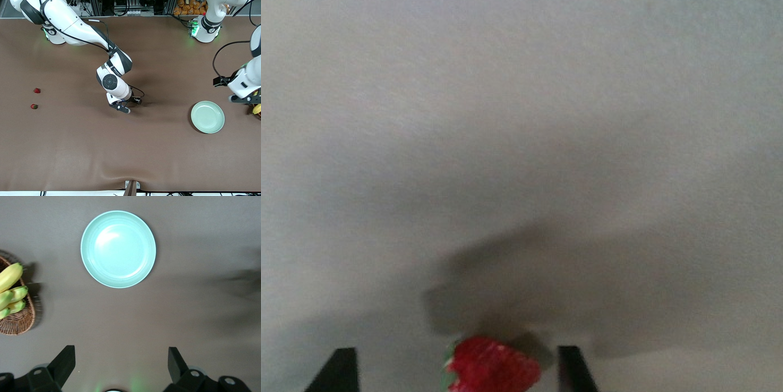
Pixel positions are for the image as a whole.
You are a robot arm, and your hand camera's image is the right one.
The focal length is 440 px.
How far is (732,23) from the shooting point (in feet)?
0.439

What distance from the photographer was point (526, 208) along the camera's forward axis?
160mm

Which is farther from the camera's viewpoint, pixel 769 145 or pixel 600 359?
pixel 600 359

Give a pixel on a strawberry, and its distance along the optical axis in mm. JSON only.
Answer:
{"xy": [491, 378], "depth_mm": 160}

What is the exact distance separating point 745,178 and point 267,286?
195 mm

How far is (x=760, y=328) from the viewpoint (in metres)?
0.161

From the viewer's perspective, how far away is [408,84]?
0.503 feet

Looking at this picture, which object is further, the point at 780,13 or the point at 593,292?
the point at 593,292

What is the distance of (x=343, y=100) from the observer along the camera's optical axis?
157 mm

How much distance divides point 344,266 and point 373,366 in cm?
5.0

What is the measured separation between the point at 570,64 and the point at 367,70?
7.1 centimetres

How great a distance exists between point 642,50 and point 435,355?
0.143 meters

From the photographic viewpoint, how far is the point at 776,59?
0.443ft

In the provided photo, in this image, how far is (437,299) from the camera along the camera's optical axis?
176 mm

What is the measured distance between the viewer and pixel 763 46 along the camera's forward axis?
135 mm

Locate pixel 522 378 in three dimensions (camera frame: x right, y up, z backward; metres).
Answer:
(0.000, -0.069, -0.165)

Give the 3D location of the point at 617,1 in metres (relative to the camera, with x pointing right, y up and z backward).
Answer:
(0.029, 0.059, -0.136)

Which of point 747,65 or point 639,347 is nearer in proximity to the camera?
point 747,65
